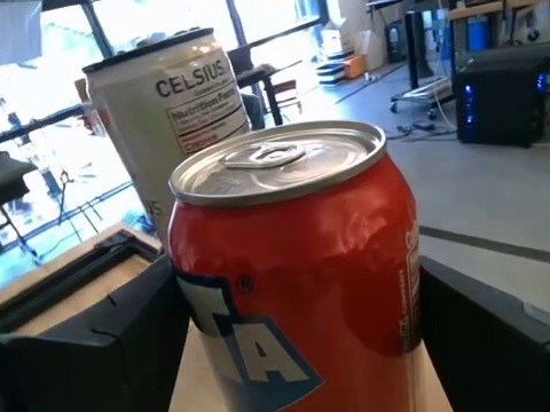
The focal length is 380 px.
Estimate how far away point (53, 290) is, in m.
0.602
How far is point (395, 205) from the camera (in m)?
0.081
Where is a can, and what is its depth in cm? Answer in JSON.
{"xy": [293, 240], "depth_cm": 7.4}
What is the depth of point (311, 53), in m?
4.877
